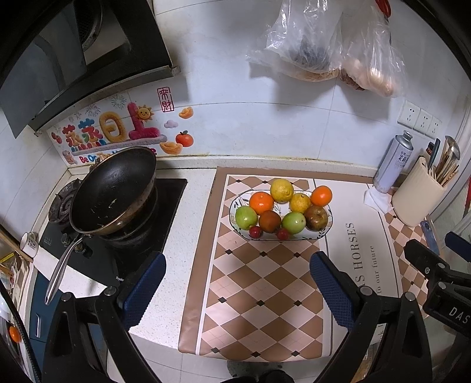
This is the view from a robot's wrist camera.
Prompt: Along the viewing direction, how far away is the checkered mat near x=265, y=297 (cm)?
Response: 35.2

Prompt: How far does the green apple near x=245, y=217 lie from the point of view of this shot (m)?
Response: 0.425

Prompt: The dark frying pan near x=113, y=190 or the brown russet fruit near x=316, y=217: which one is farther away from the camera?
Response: dark frying pan

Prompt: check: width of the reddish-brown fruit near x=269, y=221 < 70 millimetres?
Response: Yes

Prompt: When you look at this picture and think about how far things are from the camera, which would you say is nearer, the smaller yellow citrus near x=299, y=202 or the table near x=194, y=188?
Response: smaller yellow citrus

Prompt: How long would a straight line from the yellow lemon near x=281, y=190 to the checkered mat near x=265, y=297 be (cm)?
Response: 26.0

